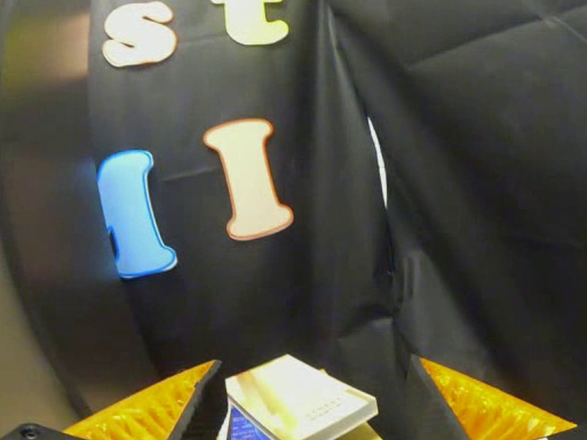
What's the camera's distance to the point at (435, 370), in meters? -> Its depth is about 0.12 m.
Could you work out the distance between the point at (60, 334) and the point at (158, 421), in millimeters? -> Somewhere around 305 mm.
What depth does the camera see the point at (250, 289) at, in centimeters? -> Maybe 83 cm.
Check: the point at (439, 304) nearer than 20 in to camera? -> nope
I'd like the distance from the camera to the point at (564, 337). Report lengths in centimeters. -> Its depth is about 44 cm.
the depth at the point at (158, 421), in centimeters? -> Somewhere near 9 cm.
